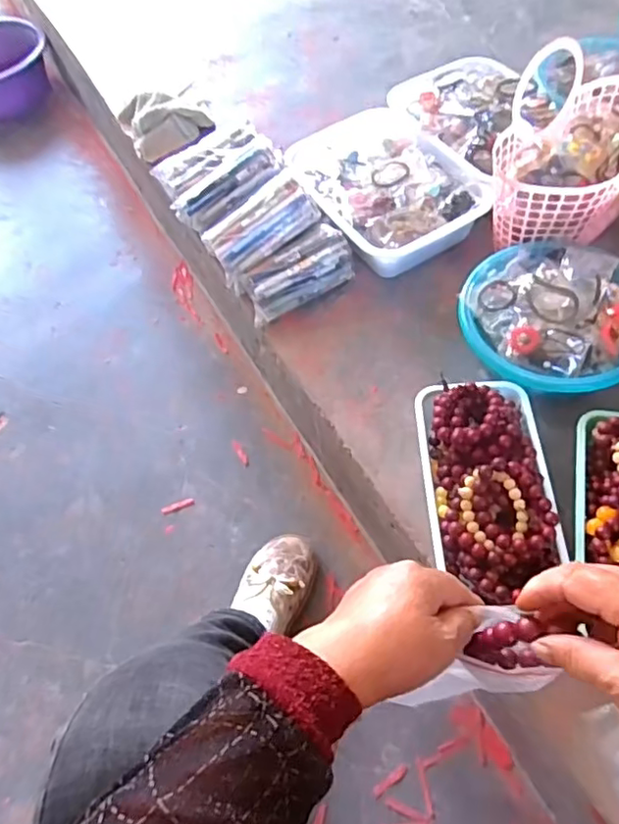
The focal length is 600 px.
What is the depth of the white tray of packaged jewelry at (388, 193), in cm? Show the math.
Edges: (335, 122), (446, 251)
Actual size ≈ 25.6 cm
Size in the image = √((446 - 335)² + (251 - 122)²) = 170 px
Distance = focal length × actual size / size in the image = 600 × 25.6 / 170 = 90.4 cm
